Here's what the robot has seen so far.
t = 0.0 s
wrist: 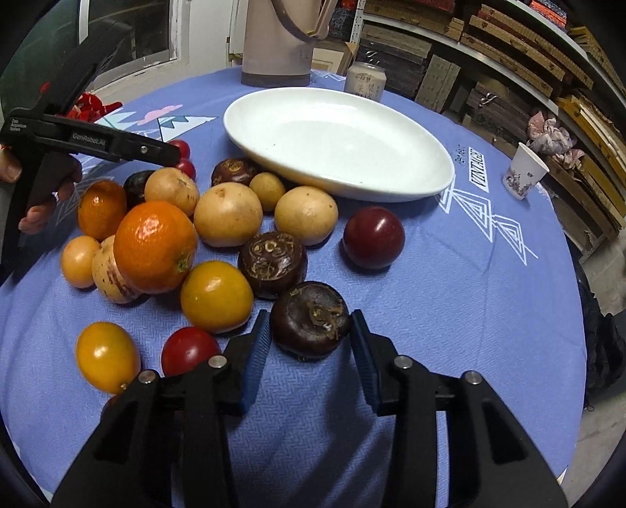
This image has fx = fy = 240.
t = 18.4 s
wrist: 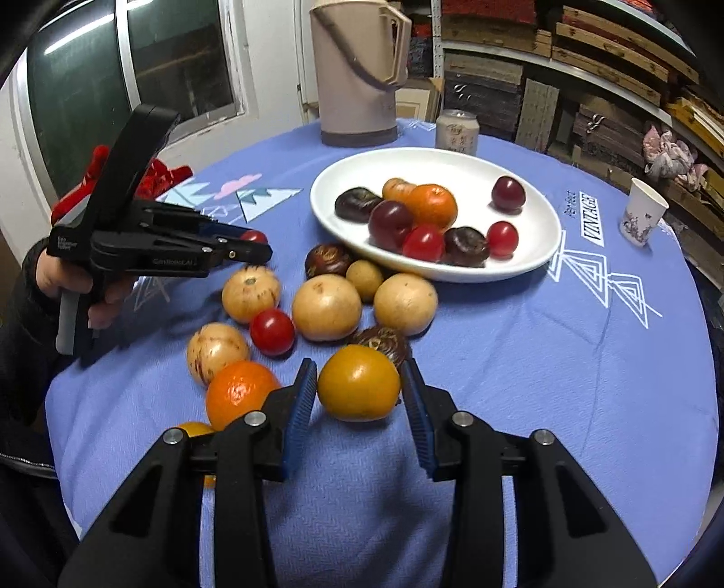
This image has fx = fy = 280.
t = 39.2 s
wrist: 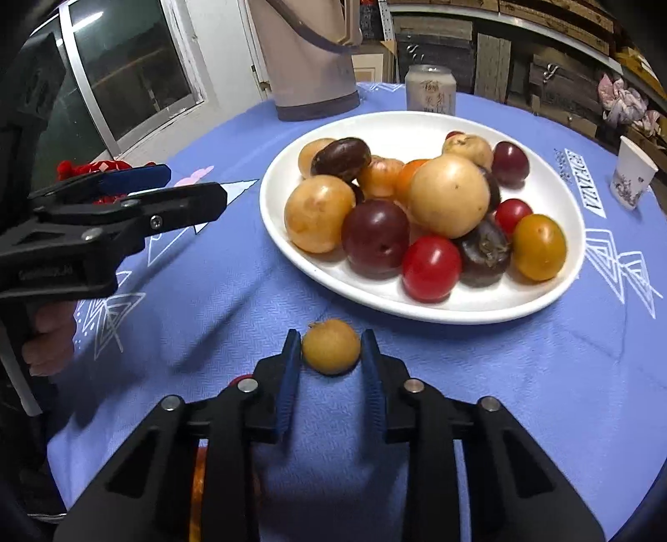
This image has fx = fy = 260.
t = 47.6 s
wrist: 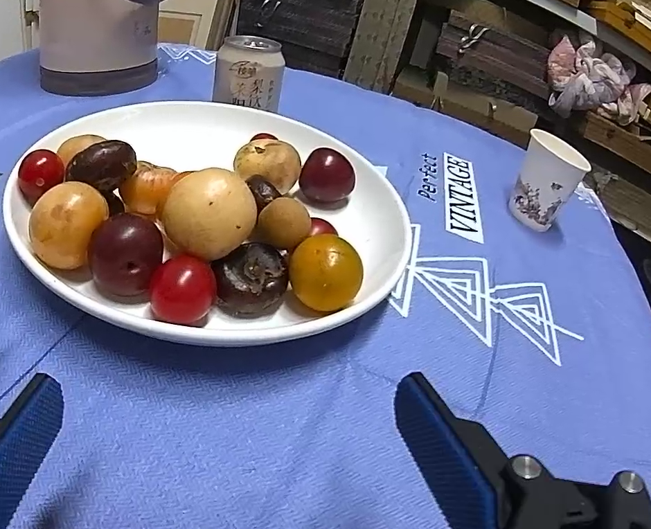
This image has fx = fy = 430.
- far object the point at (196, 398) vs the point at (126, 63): the point at (126, 63)
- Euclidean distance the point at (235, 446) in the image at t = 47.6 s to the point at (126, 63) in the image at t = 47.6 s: 0.440 meters
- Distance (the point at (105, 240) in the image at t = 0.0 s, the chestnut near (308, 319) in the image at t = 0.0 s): 0.128 meters
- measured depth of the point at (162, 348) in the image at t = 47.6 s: 0.193 meters
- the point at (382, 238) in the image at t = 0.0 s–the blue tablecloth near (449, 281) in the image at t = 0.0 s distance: 0.076 meters
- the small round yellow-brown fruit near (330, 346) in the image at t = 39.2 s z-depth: 0.114 meters
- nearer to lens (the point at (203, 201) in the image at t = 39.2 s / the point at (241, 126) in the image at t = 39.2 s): the point at (203, 201) in the image at t = 39.2 s
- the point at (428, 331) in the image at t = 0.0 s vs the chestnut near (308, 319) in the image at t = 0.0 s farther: the point at (428, 331) in the image at t = 0.0 s
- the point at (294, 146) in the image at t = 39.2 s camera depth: 0.215 meters
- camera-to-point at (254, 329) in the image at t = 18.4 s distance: 0.167 meters
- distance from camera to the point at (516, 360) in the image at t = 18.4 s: 0.162 meters
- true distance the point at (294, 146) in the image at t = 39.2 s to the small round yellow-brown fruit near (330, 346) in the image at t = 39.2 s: 0.184 meters
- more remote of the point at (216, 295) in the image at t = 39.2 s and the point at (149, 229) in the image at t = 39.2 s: the point at (216, 295) in the image at t = 39.2 s
